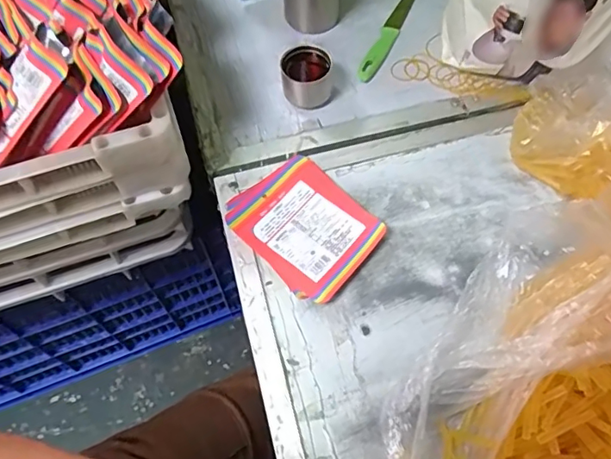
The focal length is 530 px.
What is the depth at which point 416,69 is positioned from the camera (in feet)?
2.216

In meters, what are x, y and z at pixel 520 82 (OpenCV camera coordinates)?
(0.266, -0.181, 0.651)

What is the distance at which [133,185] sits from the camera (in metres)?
0.562

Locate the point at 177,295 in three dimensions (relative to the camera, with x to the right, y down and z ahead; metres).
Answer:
(-0.242, 0.125, 1.002)

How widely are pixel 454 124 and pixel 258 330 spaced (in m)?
0.342

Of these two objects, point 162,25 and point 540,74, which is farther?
point 540,74

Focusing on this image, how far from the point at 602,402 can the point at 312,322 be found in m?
0.263

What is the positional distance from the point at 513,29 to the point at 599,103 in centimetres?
13.0

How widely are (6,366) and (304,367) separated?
2.318 feet

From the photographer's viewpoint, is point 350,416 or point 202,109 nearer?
point 350,416

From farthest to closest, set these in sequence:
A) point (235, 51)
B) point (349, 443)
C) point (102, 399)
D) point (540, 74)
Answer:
point (102, 399) > point (235, 51) > point (540, 74) > point (349, 443)

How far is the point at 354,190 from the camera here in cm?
60.4

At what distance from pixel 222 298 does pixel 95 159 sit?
619 mm

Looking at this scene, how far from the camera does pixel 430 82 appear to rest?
2.193ft

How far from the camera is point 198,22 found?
0.718 meters

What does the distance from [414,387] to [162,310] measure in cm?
67.9

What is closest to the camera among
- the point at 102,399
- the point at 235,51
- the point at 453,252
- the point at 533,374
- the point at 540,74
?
the point at 533,374

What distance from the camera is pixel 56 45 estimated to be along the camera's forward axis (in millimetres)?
514

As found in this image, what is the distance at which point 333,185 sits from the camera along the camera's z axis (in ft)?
1.948

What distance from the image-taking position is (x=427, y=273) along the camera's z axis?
0.553 metres

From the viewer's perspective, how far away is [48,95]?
482 mm

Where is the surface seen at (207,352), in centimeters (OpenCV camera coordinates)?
(-21.6, 26.9, 115.7)

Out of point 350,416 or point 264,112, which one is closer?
point 350,416
